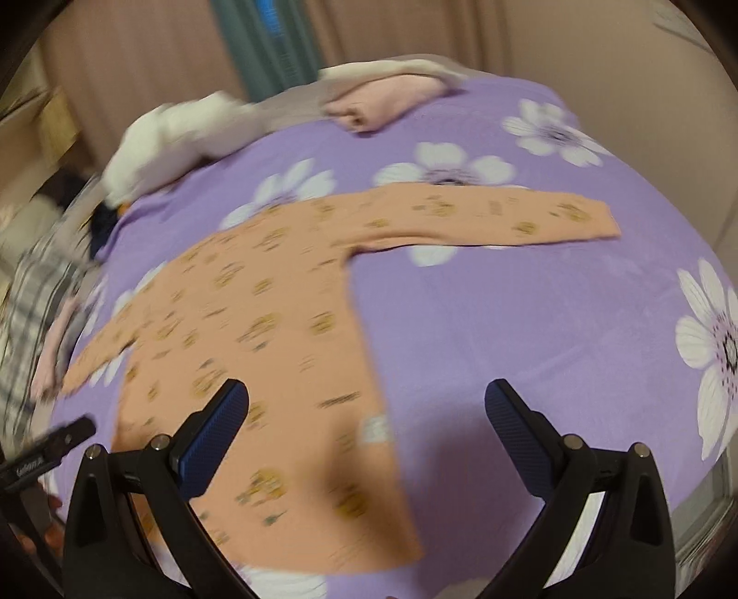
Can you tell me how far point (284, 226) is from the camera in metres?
0.365

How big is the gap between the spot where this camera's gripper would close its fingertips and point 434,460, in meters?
0.105

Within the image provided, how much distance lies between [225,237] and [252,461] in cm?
33.4

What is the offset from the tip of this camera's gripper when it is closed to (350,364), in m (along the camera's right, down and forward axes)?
(-0.017, 0.016, 0.104)

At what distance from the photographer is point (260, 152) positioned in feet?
1.648

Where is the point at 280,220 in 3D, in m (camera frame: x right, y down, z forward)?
(-0.128, -0.115, 0.378)

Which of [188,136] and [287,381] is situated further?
[188,136]

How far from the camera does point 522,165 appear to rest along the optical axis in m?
0.348

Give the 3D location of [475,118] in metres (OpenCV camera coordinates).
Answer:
(0.200, -0.347, 0.428)

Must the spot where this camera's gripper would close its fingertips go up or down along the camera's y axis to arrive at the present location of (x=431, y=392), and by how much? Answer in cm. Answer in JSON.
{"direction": "down", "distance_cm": 3.5}

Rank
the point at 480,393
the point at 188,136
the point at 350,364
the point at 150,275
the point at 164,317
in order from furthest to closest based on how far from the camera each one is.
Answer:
the point at 188,136 > the point at 150,275 > the point at 164,317 > the point at 350,364 > the point at 480,393

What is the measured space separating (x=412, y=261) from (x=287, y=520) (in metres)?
0.268

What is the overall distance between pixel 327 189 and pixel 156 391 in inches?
14.66

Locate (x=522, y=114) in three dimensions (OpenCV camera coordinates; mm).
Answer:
(320, -392, 432)

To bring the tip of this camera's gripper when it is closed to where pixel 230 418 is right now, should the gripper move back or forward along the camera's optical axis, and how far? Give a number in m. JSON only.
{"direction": "back", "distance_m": 0.038}

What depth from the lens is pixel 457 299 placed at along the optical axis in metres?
0.251

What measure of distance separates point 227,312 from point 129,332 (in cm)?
22.0

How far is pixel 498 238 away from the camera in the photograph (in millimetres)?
278

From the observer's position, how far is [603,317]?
0.202m

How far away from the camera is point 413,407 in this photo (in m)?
0.207

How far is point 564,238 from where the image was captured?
10.16 inches

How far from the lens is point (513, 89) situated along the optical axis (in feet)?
1.446

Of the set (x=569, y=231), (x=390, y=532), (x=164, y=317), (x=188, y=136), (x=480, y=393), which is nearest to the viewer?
(x=390, y=532)

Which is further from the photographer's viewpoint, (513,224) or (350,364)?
(513,224)

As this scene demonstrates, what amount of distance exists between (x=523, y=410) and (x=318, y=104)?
689mm

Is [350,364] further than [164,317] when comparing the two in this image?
No

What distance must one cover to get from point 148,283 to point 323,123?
45.5 centimetres
